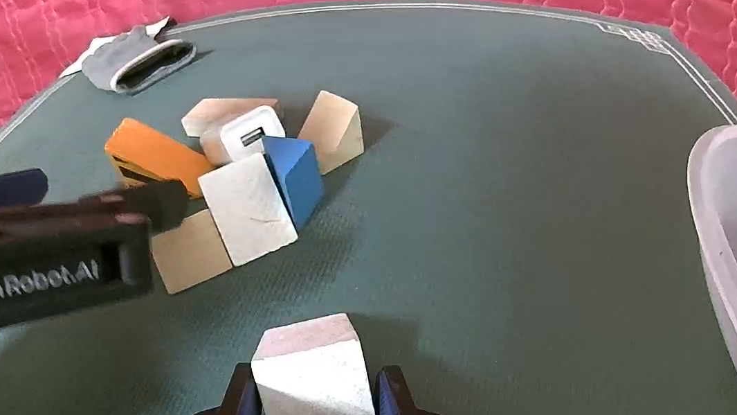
which farther the white block at [246, 206] or the pale block at [331, 125]	The pale block.
width (the white block at [246, 206])	1.2 inches.
